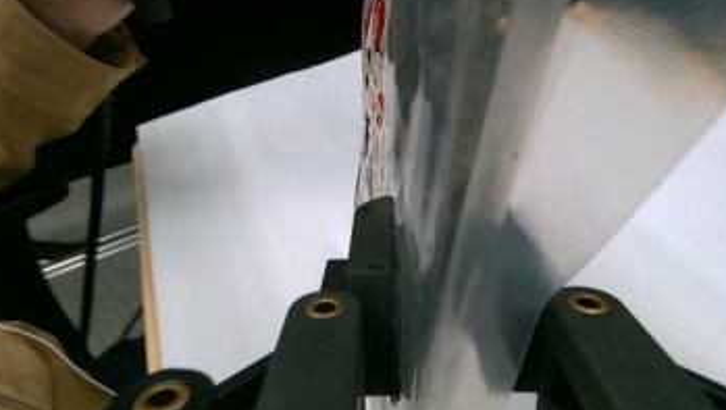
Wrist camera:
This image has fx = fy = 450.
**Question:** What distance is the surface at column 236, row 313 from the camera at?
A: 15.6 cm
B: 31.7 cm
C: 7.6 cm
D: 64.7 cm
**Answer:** B

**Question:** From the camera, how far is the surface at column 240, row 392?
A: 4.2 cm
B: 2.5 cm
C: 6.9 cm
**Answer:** C

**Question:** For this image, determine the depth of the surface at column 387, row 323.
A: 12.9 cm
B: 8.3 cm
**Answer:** B

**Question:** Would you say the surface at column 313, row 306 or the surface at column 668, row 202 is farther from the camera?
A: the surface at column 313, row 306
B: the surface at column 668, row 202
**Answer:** B

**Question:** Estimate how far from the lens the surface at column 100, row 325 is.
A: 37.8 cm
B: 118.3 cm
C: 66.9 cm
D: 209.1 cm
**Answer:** B

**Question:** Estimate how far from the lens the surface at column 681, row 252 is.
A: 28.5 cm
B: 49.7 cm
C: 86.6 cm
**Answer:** A

